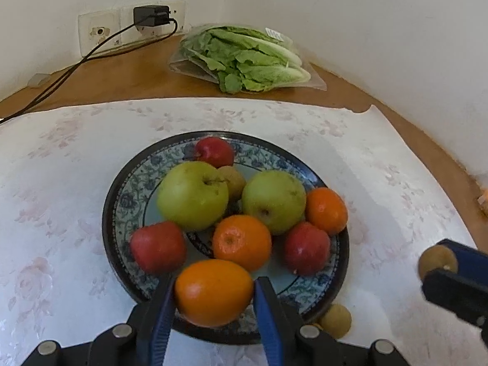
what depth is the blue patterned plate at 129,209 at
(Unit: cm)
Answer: 16.9 cm or so.
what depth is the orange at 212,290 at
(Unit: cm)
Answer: 10.3 cm or so.
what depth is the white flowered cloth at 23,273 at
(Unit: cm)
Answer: 13.7 cm or so.
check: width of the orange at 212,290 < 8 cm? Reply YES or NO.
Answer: YES.
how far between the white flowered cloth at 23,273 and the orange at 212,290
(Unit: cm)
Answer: Around 13.6 cm.
